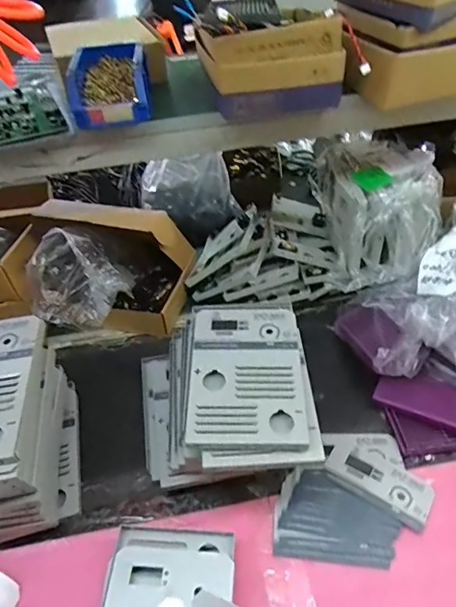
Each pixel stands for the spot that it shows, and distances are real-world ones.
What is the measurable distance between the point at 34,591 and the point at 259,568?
296mm

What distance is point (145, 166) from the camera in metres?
1.220

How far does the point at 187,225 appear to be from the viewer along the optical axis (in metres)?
1.076

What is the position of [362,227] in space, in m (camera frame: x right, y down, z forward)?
(0.231, -0.131, 0.765)

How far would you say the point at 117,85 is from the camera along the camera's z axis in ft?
2.113

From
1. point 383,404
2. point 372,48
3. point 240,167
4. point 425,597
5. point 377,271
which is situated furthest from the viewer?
point 240,167

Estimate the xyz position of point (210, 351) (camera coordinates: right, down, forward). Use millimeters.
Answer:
(-25, 68, 636)

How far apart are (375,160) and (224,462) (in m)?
0.652

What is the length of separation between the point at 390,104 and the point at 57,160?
0.496 metres

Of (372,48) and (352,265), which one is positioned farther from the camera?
(352,265)

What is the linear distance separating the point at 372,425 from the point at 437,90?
52.3 cm

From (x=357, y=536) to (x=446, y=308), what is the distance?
36.3 centimetres

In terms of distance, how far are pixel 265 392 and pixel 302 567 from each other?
231mm

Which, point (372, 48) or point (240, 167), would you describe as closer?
point (372, 48)

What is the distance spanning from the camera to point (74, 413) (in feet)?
2.469

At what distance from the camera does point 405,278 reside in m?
0.816

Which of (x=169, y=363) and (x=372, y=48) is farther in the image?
(x=169, y=363)

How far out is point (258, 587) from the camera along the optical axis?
0.566 m

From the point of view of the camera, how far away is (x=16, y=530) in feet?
1.954

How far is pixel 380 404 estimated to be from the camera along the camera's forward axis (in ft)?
2.420

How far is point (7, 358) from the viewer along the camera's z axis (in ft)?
1.982

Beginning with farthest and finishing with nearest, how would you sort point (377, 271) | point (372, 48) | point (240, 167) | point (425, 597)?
point (240, 167)
point (377, 271)
point (372, 48)
point (425, 597)

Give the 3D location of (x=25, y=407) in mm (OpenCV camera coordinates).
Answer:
(-245, 126, 538)
